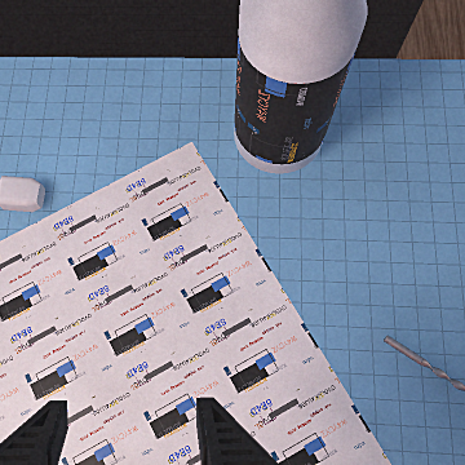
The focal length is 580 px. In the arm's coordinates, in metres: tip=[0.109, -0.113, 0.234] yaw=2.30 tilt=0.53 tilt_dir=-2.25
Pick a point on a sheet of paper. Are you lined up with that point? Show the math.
Sheet of paper: at (141, 331)
Going straight down, the gripper lands at: (177, 419)
Gap right in the image ≈ -0.022 m
Gap up in the image ≈ 0.053 m
Image right, in the arm's axes = (cos(yaw), sin(yaw)) = (cos(2.30), sin(2.30)) = (-0.666, 0.746)
Image up, in the arm's axes = (-sin(yaw), cos(yaw)) = (-0.746, -0.666)
Move = gap right × image right + gap up × image up = -0.022 × (-0.666, 0.746) + 0.053 × (-0.746, -0.666) = (-0.025, -0.052) m
New position = tip + move = (0.109, -0.113) + (-0.025, -0.052) = (0.084, -0.165) m
Length of the move = √((-0.025)² + (-0.052)²) = 0.058 m
Lined up (within 0.02 m)? 0.058 ≥ 0.02, so no
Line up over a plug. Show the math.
Plug: at (14, 193)
Going straight down, the gripper lands at: (177, 419)
Gap right in the image ≈ -0.104 m
Gap up in the image ≈ 0.145 m
Image right, in the arm's axes = (cos(yaw), sin(yaw)) = (cos(2.30), sin(2.30)) = (-0.666, 0.746)
Image up, in the arm's axes = (-sin(yaw), cos(yaw)) = (-0.746, -0.666)
Move = gap right × image right + gap up × image up = -0.104 × (-0.666, 0.746) + 0.145 × (-0.746, -0.666) = (-0.039, -0.174) m
New position = tip + move = (0.109, -0.113) + (-0.039, -0.174) = (0.070, -0.287) m
Length of the move = √((-0.039)² + (-0.174)²) = 0.178 m
Already lined up (within 0.02 m)? 0.178 ≥ 0.02, so no
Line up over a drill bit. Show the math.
Drill bit: at (423, 362)
Going straight down, the gripper lands at: (177, 419)
Gap right in the image ≈ 0.148 m
Gap up in the image ≈ 0.029 m
Image right, in the arm's axes = (cos(yaw), sin(yaw)) = (cos(2.30), sin(2.30)) = (-0.666, 0.746)
Image up, in the arm's axes = (-sin(yaw), cos(yaw)) = (-0.746, -0.666)
Move = gap right × image right + gap up × image up = 0.148 × (-0.666, 0.746) + 0.029 × (-0.746, -0.666) = (-0.120, 0.091) m
New position = tip + move = (0.109, -0.113) + (-0.120, 0.091) = (-0.011, -0.022) m
Length of the move = √((-0.120)² + 0.091²) = 0.151 m
Already lined up (within 0.02 m)? 0.151 ≥ 0.02, so no
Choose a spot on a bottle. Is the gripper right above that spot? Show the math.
Bottle: at (291, 76)
Going straight down, the gripper lands at: (177, 419)
Gap right in the image ≈ 0.068 m
Gap up in the image ≈ 0.158 m
Image right, in the arm's axes = (cos(yaw), sin(yaw)) = (cos(2.30), sin(2.30)) = (-0.666, 0.746)
Image up, in the arm's axes = (-sin(yaw), cos(yaw)) = (-0.746, -0.666)
Move = gap right × image right + gap up × image up = 0.068 × (-0.666, 0.746) + 0.158 × (-0.746, -0.666) = (-0.163, -0.054) m
New position = tip + move = (0.109, -0.113) + (-0.163, -0.054) = (-0.054, -0.167) m
Length of the move = √((-0.163)² + (-0.054)²) = 0.172 m
Lined up (within 0.02 m)? 0.172 ≥ 0.02, so no
